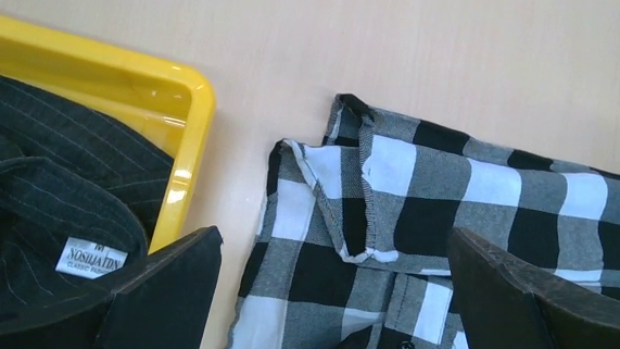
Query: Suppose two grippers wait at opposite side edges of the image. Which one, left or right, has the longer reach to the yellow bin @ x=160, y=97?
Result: Right
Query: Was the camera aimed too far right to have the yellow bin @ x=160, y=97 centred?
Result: Yes
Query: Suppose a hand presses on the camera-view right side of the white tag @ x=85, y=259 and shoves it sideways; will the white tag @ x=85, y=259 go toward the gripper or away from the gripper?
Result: Away from the gripper
